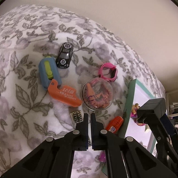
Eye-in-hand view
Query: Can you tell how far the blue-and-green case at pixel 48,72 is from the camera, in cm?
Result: It's about 15.1 cm away.
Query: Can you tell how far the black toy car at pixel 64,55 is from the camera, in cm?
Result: It's about 16.8 cm away.
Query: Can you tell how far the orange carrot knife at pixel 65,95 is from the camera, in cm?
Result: It's about 14.9 cm away.
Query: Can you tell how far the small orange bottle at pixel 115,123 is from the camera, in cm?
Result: It's about 18.2 cm away.
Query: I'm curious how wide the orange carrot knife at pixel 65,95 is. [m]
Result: Around 0.033 m across.
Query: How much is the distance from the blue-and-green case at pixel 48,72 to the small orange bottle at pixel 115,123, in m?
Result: 0.184 m
